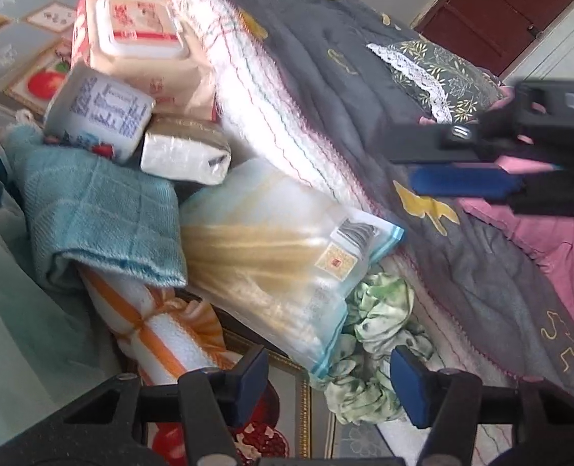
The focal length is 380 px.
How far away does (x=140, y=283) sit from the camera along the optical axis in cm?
16.5

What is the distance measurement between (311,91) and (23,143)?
0.813 ft

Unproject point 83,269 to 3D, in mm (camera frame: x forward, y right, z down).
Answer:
(162, -97, 15)

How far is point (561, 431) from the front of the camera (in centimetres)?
5.4

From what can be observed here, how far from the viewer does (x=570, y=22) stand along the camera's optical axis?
1608 mm

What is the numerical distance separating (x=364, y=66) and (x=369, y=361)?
0.44 meters

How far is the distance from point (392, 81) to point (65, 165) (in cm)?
49.0

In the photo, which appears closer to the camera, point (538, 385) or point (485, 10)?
point (538, 385)

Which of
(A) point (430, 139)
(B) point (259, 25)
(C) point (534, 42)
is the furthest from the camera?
(C) point (534, 42)

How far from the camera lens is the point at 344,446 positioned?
20.0 centimetres

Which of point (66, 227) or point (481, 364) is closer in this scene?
point (66, 227)

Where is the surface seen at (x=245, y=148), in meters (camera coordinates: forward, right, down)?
(0.275, -0.031, -0.062)

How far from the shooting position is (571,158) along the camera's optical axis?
111 millimetres

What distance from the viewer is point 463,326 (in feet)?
0.81

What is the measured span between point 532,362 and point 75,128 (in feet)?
1.28

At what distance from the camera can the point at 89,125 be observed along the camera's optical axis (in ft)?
0.65

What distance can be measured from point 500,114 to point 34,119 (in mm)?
298

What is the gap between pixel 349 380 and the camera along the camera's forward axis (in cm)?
19.7

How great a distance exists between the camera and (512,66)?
78.33 inches

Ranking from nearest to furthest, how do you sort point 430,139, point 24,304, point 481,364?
point 24,304, point 430,139, point 481,364

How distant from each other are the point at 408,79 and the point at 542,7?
7.166 ft

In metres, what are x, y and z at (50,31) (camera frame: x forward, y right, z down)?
(0.307, -0.256, -0.217)

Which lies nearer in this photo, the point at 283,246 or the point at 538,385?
the point at 538,385
